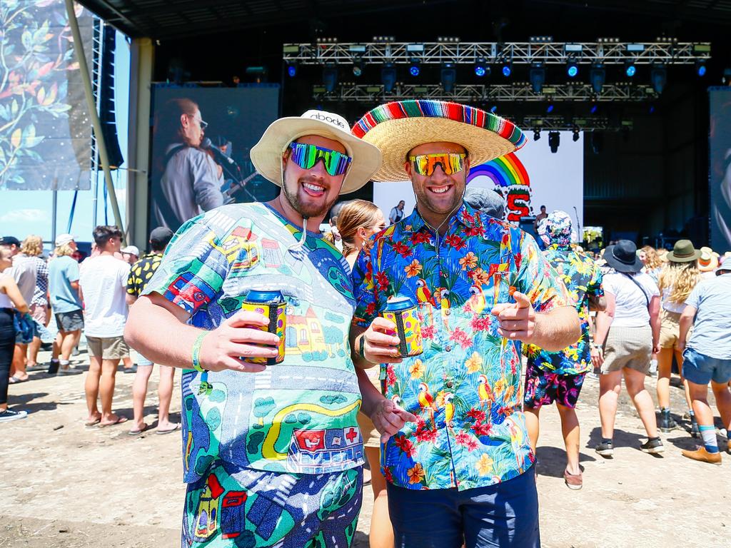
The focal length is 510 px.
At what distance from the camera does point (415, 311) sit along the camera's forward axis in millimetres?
1363

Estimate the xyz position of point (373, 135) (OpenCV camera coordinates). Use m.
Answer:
(0.03, -0.49, 1.84)

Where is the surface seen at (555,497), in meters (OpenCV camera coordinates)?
(1.29, 1.52, 3.49)

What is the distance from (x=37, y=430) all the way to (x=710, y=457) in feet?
19.5

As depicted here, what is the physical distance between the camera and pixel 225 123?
13727mm

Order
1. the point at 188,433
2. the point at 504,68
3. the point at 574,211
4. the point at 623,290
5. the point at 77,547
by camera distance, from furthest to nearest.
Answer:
the point at 574,211, the point at 504,68, the point at 623,290, the point at 77,547, the point at 188,433

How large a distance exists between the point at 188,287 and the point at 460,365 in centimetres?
82

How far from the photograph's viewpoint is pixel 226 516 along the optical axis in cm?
127

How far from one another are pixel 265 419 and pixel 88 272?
448 cm

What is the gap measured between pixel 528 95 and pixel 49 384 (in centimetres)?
1429

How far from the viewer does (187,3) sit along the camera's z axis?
41.0 feet

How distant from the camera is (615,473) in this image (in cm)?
393

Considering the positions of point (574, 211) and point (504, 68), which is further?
point (574, 211)

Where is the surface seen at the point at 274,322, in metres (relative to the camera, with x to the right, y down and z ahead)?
(-0.19, 0.10, 1.10)

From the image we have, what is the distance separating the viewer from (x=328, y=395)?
4.49ft

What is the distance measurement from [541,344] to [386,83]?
41.7 feet

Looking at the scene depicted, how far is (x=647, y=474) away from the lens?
3916 millimetres

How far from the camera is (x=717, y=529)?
307 centimetres

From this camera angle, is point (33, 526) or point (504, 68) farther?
point (504, 68)

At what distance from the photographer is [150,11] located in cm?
1275

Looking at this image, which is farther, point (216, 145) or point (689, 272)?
point (216, 145)

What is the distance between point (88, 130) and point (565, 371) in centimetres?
1477

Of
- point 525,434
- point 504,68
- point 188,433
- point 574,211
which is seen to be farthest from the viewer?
point 574,211
